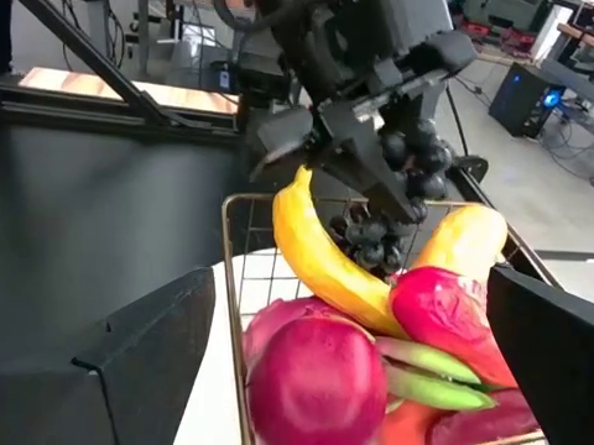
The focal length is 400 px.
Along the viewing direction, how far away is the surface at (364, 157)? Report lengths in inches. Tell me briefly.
Roughly 10.0 inches from the viewpoint.
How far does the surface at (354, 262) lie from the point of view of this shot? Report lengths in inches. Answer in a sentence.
The camera is 11.9 inches from the surface at (354, 262).
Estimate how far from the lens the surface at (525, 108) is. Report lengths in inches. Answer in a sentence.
The camera is 123.8 inches from the surface at (525, 108).
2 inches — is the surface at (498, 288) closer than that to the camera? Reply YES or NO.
NO
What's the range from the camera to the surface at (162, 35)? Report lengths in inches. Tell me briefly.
About 102.7 inches.
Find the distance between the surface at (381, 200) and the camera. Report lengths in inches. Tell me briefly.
Close to 10.5 inches.
